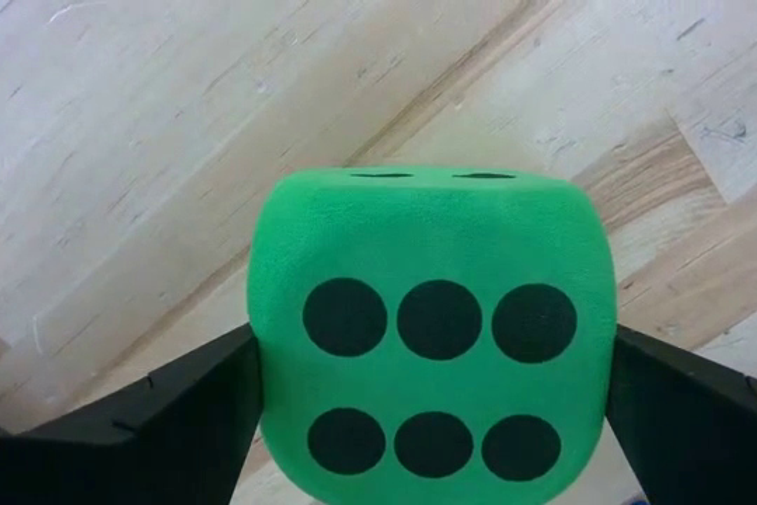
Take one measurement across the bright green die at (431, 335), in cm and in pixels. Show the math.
True size ≈ 7.2 cm
Edge pixels: (258, 335), (613, 335)
Size in the image = 613 − 258 = 355 px
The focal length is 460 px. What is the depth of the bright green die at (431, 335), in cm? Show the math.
Depth = focal length × true size ÷ size in the image = 460 × 7.2 ÷ 355 = 9.3 cm
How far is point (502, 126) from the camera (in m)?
0.155
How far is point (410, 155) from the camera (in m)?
0.158
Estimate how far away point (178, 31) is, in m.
0.148
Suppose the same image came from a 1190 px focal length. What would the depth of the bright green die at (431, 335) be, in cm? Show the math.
Depth = focal length × true size ÷ size in the image = 1190 × 7.2 ÷ 355 = 24.1 cm
